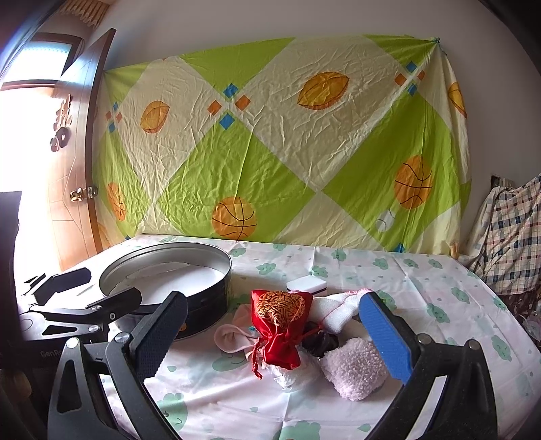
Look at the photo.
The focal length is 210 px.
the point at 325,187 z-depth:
54.6 cm.
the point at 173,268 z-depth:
45.5 cm.
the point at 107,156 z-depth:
63.6 cm.
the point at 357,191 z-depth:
54.3 cm.
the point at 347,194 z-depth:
55.0 cm.
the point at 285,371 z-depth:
18.1 cm.
